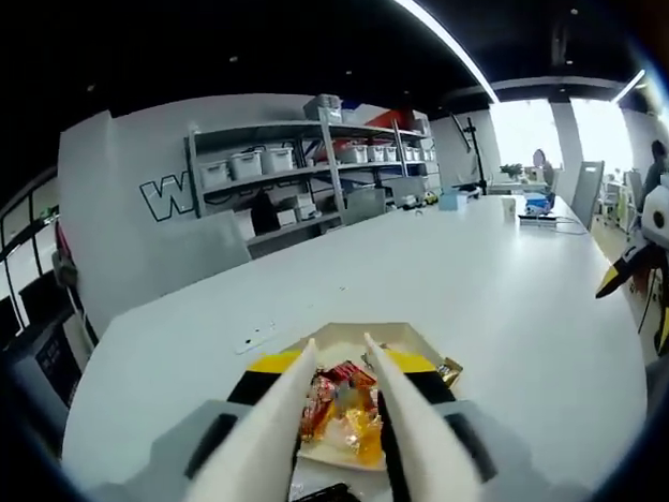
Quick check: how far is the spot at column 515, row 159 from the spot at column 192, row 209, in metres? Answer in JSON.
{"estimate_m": 6.07}
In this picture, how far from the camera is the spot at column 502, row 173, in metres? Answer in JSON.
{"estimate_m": 2.83}
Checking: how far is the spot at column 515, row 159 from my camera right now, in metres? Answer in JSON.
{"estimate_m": 3.60}
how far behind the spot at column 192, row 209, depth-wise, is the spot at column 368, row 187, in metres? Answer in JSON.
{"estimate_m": 1.44}
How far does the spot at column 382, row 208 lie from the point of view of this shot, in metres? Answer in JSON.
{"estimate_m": 2.36}
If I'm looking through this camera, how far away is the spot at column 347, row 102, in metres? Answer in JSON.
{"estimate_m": 3.30}
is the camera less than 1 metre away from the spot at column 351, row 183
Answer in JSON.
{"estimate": false}
